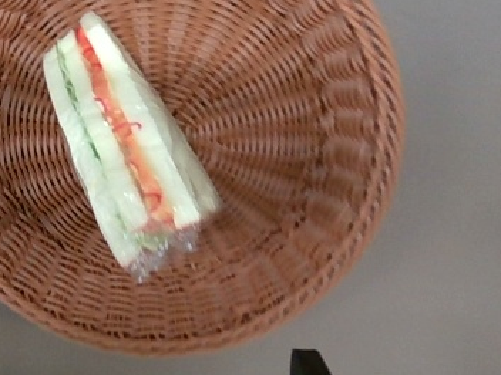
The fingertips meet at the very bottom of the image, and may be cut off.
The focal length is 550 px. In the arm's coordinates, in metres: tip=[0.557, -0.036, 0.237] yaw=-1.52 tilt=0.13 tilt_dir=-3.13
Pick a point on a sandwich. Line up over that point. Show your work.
Sandwich: pixel (124, 158)
Spot straight below the gripper: (147, 223)
Gap right in the picture ≈ -0.012 m
Gap up in the picture ≈ 0.026 m
Picture right, in the arm's axes = (cos(yaw), sin(yaw)) = (cos(-1.52), sin(-1.52)) = (0.051, -0.999)
Picture up, in the arm's axes = (-sin(yaw), cos(yaw)) = (0.999, 0.051)
Move = gap right × picture right + gap up × picture up = -0.012 × (0.051, -0.999) + 0.026 × (0.999, 0.051) = (0.025, 0.013) m
Goal = tip + move = (0.557, -0.036) + (0.025, 0.013) = (0.582, -0.023) m
Length of the move = √(0.025² + 0.013²) = 0.028 m
Lined up already (within 0.02 m)? 0.028 ≥ 0.02, so no
